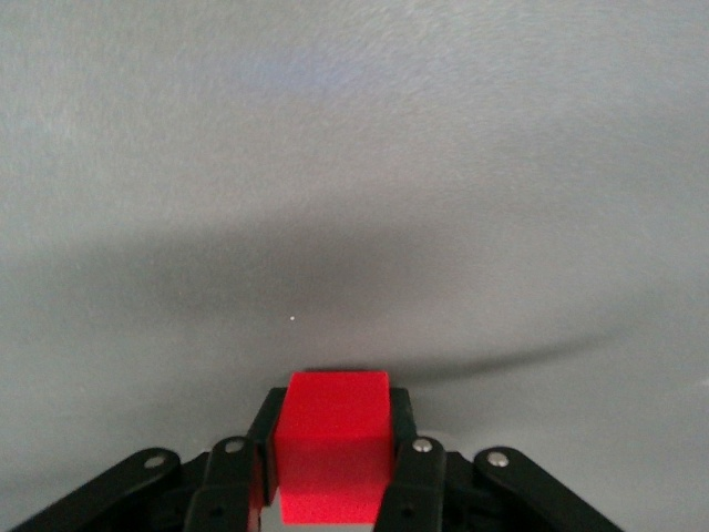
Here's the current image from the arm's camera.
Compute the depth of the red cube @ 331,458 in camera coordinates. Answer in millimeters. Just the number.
122
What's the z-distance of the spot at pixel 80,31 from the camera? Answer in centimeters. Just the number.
12.7
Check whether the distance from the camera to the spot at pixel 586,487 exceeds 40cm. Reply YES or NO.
NO
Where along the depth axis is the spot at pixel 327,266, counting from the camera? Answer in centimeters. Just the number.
14.8
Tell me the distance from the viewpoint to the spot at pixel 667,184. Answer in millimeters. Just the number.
142
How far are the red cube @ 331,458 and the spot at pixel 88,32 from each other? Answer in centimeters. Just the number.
14.5
